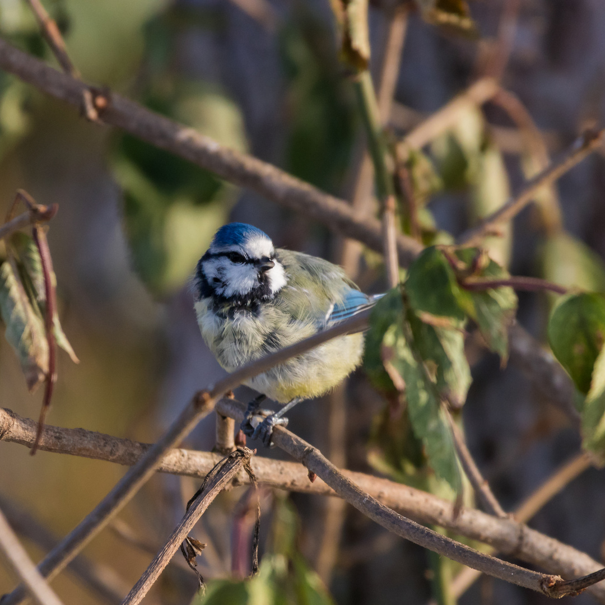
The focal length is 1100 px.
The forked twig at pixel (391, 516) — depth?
About 486 millimeters

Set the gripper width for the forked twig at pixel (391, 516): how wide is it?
About 8 millimeters

